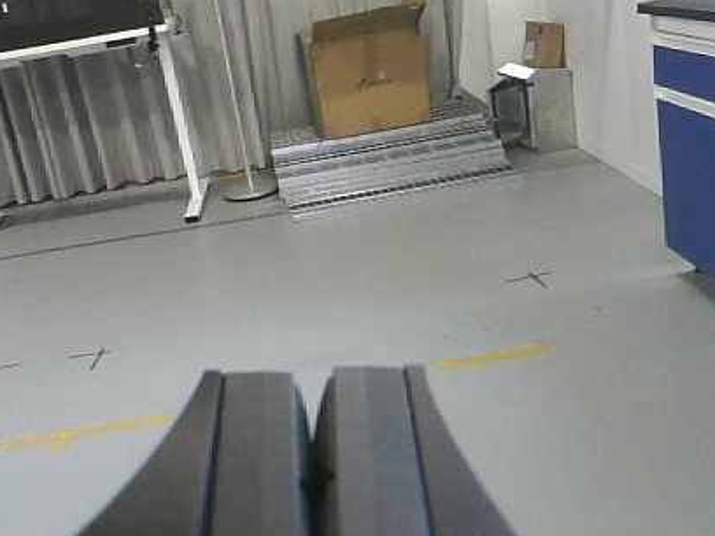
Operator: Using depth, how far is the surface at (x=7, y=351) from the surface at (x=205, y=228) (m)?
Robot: Best guess: 1.094 m.
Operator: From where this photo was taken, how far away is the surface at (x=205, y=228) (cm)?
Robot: Approximately 353.7 cm.
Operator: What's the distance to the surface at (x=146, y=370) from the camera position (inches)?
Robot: It's 92.9 in away.
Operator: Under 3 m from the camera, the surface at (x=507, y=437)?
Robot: yes
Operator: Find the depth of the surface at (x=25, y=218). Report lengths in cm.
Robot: Its depth is about 410.4 cm.
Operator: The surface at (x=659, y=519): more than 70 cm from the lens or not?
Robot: yes
